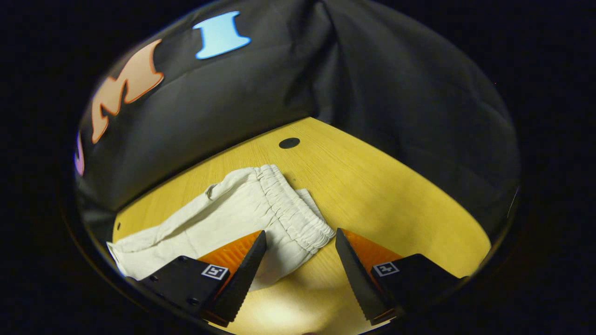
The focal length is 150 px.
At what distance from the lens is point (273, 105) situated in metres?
0.416

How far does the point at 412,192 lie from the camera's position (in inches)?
7.55

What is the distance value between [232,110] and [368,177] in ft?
1.293

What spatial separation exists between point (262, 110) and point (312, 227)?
40.1 cm

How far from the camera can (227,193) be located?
20.8 cm

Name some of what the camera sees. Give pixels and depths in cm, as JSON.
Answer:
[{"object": "gathered elastic waist", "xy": [291, 211], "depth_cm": 17.3}]

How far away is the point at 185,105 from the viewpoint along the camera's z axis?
0.282 meters

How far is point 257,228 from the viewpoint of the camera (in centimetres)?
17.2

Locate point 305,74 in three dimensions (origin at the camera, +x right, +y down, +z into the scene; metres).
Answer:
(0.021, -0.364, 0.395)

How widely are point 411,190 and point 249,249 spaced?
0.250 m

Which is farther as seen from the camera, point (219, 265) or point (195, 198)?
point (195, 198)

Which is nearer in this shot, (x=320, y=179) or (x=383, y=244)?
(x=383, y=244)

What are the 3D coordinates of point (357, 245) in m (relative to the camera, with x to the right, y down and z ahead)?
(0.050, 0.072, 0.106)

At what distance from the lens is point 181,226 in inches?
6.87

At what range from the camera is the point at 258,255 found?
111 millimetres

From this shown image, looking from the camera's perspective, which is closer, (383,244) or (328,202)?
(383,244)

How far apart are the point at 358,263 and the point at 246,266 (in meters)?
0.080

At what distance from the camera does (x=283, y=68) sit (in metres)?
0.347
